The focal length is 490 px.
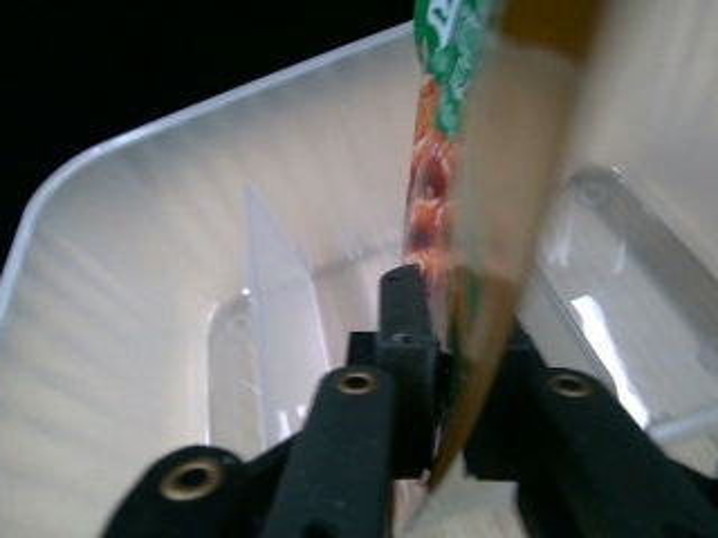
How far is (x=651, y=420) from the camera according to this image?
15.7 centimetres

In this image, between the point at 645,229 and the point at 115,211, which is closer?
the point at 115,211

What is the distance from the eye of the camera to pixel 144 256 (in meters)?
0.190

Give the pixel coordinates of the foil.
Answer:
[472, 258]

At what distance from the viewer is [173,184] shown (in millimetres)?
182

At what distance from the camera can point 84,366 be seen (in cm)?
15.9

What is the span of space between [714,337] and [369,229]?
0.139 m

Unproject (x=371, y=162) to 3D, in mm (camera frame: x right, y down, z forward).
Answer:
(5, -42, 193)

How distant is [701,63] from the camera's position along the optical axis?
168mm

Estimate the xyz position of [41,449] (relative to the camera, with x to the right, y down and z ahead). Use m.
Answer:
(-0.084, 0.048, 0.133)

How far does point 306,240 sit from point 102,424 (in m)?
0.101

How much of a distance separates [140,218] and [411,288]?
0.418 feet

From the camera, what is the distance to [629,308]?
184 millimetres

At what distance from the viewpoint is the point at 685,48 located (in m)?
0.168

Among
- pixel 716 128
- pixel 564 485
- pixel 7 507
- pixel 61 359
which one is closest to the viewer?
pixel 564 485

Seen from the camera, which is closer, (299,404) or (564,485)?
(564,485)

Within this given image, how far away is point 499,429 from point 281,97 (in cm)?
13.8

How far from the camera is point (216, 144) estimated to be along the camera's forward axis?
0.580 ft
